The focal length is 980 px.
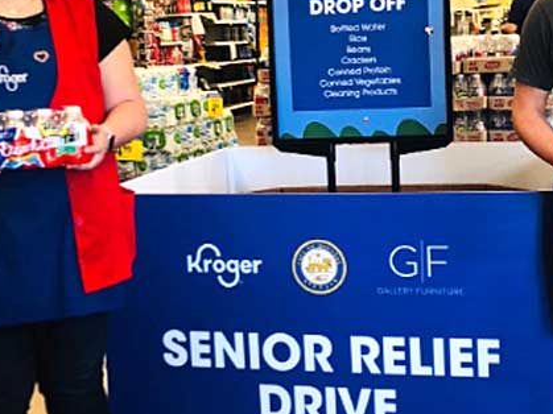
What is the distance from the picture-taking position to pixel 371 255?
232 centimetres

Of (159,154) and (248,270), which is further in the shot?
(159,154)

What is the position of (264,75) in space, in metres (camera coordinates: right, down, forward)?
(-0.08, -0.93, 6.97)

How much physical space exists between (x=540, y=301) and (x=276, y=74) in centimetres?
95

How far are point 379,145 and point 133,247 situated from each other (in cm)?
120

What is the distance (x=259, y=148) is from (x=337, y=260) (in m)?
1.00

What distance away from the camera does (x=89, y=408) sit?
2271mm

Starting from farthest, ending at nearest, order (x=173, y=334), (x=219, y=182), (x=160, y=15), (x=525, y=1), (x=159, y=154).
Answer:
1. (x=160, y=15)
2. (x=525, y=1)
3. (x=159, y=154)
4. (x=219, y=182)
5. (x=173, y=334)

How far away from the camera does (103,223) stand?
2.16m

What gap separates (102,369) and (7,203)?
46 cm

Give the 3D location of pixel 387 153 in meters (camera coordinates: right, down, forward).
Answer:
(0.36, -0.17, 3.20)

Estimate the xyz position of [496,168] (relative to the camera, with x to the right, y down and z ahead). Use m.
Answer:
(0.71, -0.12, 3.14)

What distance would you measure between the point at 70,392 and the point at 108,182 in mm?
477

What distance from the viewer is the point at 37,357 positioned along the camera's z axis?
2249 millimetres

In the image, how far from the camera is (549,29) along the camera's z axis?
216 centimetres

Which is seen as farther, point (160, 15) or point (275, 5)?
point (160, 15)

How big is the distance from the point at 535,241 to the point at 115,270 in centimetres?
95

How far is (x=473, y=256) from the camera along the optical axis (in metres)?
2.27

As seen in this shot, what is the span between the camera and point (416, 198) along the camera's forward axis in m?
2.27

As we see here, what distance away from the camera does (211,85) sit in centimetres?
1523

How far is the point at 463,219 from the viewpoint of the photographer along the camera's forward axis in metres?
2.26

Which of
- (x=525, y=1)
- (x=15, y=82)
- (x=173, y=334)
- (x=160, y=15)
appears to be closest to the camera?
(x=15, y=82)
